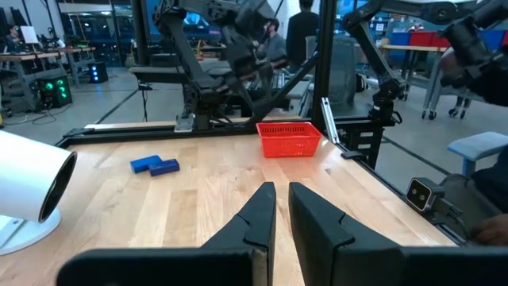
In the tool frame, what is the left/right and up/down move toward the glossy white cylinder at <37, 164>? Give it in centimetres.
left by 29.4 / down by 7.9
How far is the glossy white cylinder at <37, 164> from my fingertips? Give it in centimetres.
36.6
